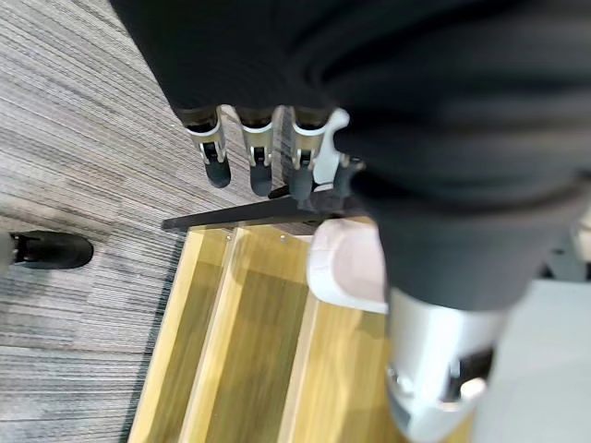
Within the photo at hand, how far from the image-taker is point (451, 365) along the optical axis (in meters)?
0.069

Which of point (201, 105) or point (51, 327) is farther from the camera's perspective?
point (51, 327)

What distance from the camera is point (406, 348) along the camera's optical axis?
7.2cm

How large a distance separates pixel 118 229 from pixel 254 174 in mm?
503

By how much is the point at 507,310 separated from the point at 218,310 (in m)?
0.389

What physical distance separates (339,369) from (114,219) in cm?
50.2

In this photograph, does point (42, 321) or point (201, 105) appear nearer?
point (201, 105)

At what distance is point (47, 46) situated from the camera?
0.495m

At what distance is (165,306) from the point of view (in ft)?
2.033

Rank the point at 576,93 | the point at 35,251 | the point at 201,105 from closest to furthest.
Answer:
the point at 576,93
the point at 201,105
the point at 35,251

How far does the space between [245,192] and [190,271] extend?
0.867ft

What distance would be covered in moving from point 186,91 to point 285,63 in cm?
3.0

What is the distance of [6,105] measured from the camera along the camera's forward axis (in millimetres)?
462

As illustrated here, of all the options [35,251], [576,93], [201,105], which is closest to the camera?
[576,93]

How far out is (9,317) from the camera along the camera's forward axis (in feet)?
1.520

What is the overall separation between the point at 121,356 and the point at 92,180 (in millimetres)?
343

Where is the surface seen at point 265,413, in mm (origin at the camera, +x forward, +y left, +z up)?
(451, 57, -271)

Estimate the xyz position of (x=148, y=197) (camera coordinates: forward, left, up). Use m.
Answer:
(0.596, 0.317, 0.087)

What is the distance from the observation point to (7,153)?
46.3cm

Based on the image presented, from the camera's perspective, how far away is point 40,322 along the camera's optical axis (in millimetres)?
488

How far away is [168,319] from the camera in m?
0.554

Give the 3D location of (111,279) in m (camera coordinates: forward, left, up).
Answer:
(0.556, 0.367, -0.077)
